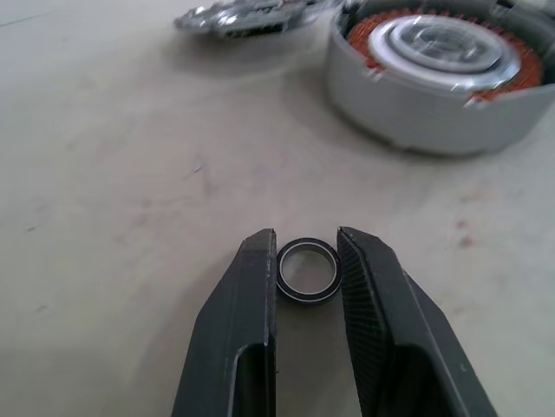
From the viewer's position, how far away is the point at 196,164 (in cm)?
12.5

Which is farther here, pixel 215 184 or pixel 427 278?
pixel 215 184

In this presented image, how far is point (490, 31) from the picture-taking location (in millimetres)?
151

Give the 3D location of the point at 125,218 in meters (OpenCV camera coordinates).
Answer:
(-0.049, 0.003, 0.109)

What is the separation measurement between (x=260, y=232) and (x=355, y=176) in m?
0.044

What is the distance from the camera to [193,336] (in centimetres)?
6.2

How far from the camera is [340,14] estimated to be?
15.0 cm

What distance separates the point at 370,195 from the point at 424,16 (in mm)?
100

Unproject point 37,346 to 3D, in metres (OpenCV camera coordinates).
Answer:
(-0.060, 0.034, 0.084)

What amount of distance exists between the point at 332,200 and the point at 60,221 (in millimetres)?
89

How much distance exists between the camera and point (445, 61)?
0.131 m

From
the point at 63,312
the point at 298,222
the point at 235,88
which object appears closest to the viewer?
the point at 63,312

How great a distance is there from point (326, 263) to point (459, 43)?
0.374ft

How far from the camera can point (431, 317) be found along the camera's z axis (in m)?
0.063

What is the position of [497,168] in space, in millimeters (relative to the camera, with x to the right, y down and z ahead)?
(83, -16, 127)

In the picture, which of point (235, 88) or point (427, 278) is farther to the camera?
point (235, 88)

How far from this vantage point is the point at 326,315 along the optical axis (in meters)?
0.090

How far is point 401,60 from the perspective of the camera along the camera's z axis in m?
0.131

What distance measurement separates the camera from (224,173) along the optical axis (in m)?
0.122

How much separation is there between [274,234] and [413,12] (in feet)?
0.457

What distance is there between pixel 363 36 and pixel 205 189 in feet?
0.320

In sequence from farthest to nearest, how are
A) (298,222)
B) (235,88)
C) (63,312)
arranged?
(235,88) → (298,222) → (63,312)
